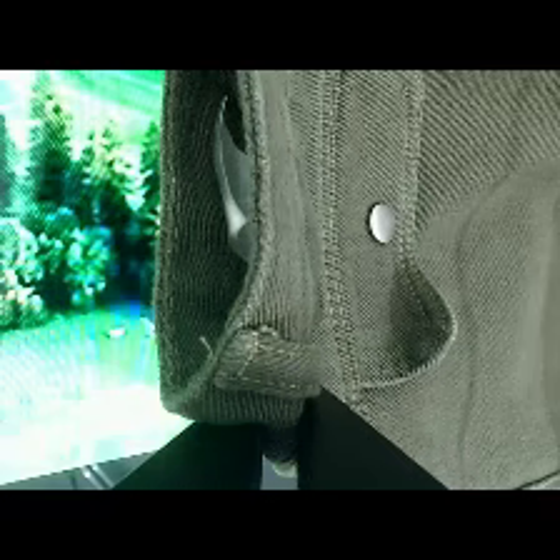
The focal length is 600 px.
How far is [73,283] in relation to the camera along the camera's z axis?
18.0 cm

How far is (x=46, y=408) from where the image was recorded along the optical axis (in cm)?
18.2

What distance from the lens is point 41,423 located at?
182 mm

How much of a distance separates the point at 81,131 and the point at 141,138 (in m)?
0.018

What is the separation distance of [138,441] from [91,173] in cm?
8.8

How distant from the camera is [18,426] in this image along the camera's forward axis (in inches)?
7.04

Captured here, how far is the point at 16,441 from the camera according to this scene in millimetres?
179

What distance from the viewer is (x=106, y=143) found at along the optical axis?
7.04 inches

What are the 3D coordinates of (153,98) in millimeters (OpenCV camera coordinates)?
(-33, -59, 184)

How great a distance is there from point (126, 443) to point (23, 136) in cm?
10.1

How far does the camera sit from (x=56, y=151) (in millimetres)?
172

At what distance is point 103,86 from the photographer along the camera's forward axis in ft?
0.578

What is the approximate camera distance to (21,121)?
0.542ft

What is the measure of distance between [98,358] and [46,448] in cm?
3.1

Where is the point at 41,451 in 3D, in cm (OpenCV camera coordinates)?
(-6.7, 4.9, 18.3)

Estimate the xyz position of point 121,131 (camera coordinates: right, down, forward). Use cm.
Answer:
(-4.2, -4.8, 18.1)

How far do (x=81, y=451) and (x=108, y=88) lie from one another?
0.367 ft

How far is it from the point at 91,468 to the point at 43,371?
1.46 inches
